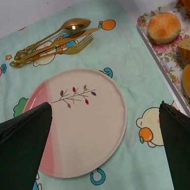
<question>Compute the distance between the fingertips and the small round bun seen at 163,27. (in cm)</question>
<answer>29.1 centimeters.</answer>
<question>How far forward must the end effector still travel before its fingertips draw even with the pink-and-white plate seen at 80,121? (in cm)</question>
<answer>10.2 centimeters.</answer>
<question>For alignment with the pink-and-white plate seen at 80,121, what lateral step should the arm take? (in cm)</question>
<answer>Left: 5.6 centimeters.</answer>
